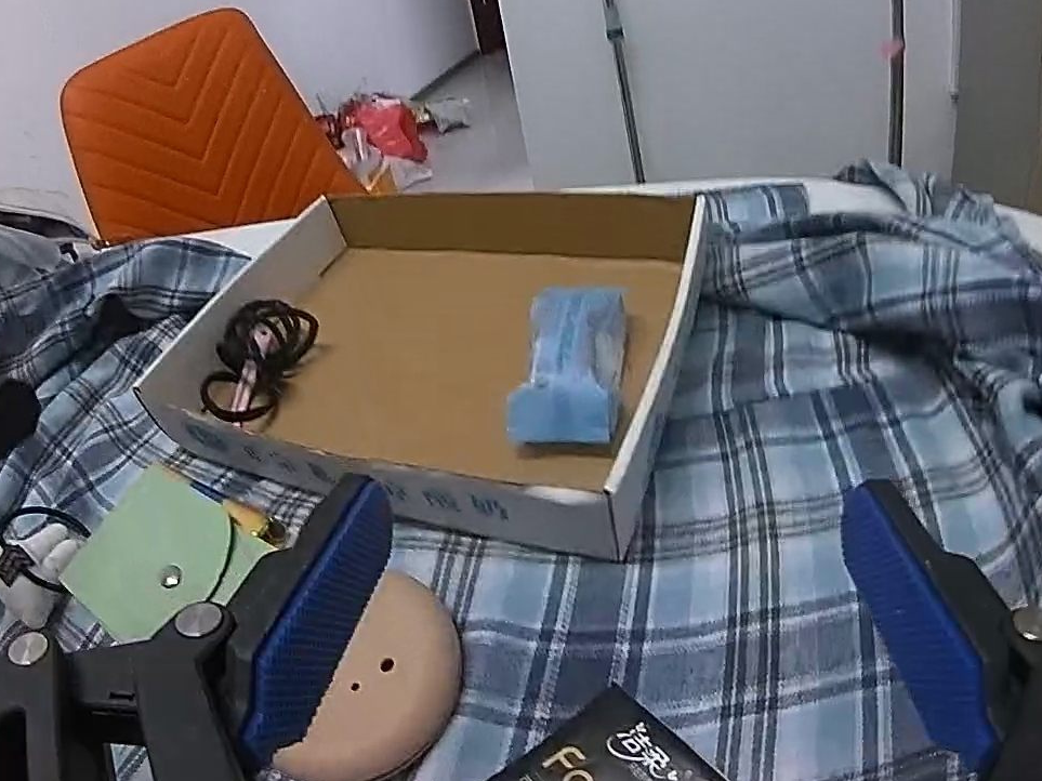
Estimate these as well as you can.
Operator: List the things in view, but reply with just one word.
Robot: Box
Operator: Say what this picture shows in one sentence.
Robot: The picture shows a gripper with blue pads facing an open cardboard box that holds a blue packet and a black cable on a plaid cloth.
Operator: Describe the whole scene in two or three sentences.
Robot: A shallow open cardboard box sits on a blue plaid cloth, holding a blue packet and a bundled black cable. Around it are a green pouch with a snap, a round beige object and a black package, with two blue-padded gripper jaws in the foreground. Behind are an orange chair, some bags on the floor and a pale cabinet or door.
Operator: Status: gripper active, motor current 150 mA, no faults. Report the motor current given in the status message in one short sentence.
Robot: The motor current is 150 mA.
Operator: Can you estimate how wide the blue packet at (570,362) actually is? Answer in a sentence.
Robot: The estimated width of the blue packet at (570,362) is 3.8cm.
